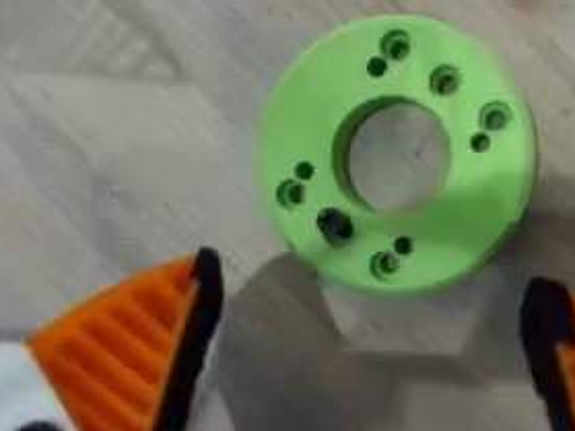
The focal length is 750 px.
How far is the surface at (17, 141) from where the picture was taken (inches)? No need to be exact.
Approximately 11 inches

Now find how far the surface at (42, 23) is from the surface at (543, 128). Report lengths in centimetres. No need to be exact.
Approximately 18 centimetres

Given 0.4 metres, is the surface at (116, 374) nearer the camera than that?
Yes

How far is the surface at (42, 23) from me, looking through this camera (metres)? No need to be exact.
Approximately 0.29 metres

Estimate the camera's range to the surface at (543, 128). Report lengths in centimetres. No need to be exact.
Approximately 24 centimetres

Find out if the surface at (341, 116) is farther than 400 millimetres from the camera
No

